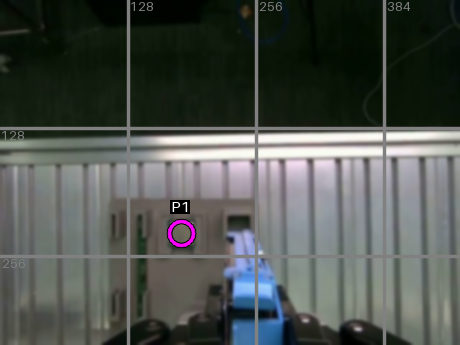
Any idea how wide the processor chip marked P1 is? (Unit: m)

Maybe 0.036 m.

